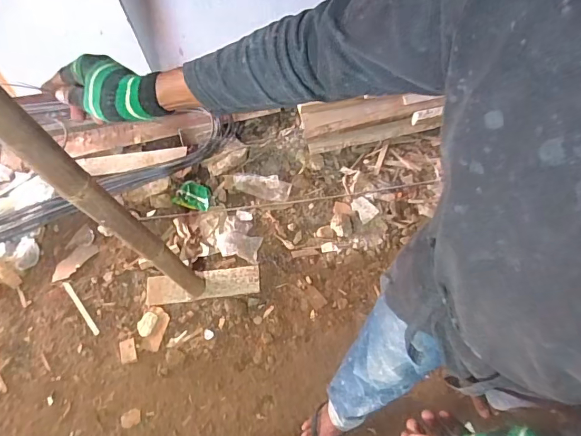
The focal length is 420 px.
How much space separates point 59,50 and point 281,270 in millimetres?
1235

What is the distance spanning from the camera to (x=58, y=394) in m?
1.314

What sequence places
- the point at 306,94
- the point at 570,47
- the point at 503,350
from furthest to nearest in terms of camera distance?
the point at 306,94
the point at 503,350
the point at 570,47

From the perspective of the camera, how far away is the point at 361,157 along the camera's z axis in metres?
1.652

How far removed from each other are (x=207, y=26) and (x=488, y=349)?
160.9cm

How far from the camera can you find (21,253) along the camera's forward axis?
4.939 feet

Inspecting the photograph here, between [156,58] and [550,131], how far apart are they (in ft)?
5.668

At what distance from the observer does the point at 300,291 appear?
1.419 metres

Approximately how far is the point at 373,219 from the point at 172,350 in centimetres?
82.1

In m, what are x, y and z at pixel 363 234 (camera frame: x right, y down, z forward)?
(0.261, 0.059, 1.498)

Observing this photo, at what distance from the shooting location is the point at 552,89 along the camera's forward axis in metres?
0.238

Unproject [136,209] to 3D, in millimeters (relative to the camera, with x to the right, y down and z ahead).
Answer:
(-594, -34, 1620)

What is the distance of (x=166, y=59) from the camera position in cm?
172.4

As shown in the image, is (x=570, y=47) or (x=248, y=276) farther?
(x=248, y=276)

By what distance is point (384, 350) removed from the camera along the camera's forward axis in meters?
0.807

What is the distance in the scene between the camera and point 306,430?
122.4 cm

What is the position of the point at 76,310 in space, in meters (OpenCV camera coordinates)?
(-0.722, 0.311, 1.416)

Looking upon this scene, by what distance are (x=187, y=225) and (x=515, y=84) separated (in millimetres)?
1402

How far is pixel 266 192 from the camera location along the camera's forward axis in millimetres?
1608

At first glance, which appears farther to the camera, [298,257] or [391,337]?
[298,257]

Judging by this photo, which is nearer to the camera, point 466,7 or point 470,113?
point 466,7

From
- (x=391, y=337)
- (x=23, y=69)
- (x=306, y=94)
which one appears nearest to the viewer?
(x=306, y=94)

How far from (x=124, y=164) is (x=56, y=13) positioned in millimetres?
599
